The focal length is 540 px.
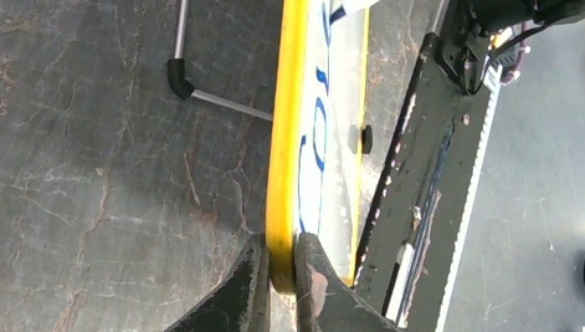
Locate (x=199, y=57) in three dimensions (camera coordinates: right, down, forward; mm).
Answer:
(-61, -71, 354)

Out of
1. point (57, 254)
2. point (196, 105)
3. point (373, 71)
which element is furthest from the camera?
point (373, 71)

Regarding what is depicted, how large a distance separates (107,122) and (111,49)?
0.144ft

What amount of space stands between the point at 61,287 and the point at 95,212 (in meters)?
0.044

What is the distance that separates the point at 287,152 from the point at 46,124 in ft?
0.665

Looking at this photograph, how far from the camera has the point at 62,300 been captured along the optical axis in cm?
28.1

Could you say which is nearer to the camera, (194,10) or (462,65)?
(194,10)

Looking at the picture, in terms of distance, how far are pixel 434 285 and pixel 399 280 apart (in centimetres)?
4.9

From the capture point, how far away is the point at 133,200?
12.34 inches

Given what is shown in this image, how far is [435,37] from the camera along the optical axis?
53.3 cm

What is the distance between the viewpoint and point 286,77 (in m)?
0.135

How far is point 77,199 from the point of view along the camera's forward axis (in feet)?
0.959

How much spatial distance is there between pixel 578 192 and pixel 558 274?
13.4 centimetres

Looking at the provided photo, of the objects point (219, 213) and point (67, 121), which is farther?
point (219, 213)

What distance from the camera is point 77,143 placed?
29.6cm

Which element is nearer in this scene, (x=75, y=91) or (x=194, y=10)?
(x=75, y=91)

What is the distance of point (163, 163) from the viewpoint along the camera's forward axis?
0.329 metres

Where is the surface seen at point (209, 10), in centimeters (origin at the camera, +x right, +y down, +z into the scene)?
(-5.6, -10.4, 36.3)

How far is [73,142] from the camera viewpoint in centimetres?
29.5

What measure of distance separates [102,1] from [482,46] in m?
0.411

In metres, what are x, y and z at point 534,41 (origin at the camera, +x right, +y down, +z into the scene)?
(0.310, -0.159, 0.691)

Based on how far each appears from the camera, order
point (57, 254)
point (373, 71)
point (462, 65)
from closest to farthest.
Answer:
point (57, 254), point (373, 71), point (462, 65)

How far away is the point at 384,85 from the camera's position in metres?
0.481
